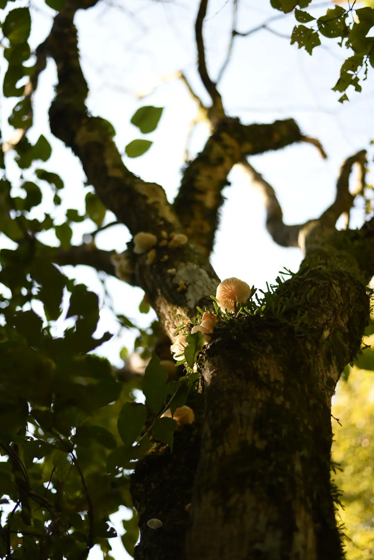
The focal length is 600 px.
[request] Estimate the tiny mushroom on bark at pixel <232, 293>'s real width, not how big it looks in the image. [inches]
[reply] Maybe 1.6 inches.
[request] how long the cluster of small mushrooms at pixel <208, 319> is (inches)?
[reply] About 4.7 inches.
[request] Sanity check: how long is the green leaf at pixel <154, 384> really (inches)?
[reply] Maybe 2.3 inches.
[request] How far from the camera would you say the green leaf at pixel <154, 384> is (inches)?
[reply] Depth: 22.4 inches.
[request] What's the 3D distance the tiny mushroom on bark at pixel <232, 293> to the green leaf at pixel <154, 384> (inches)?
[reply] It's about 6.8 inches.
